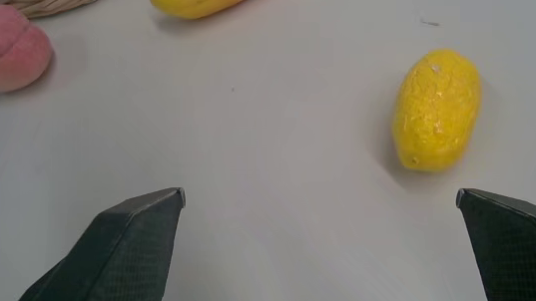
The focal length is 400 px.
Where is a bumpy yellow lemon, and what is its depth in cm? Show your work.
Pixel: (438, 98)
Endpoints: (398, 99), (474, 123)
Size in pixels = √((474 − 398)² + (123 − 99)²) = 80 px
True size ≈ 4.3 cm
Depth = focal length × true size ÷ size in pixels = 400 × 4.3 ÷ 80 = 21.5 cm
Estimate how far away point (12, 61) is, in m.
0.29
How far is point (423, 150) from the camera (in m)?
0.21
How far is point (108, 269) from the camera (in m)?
0.06
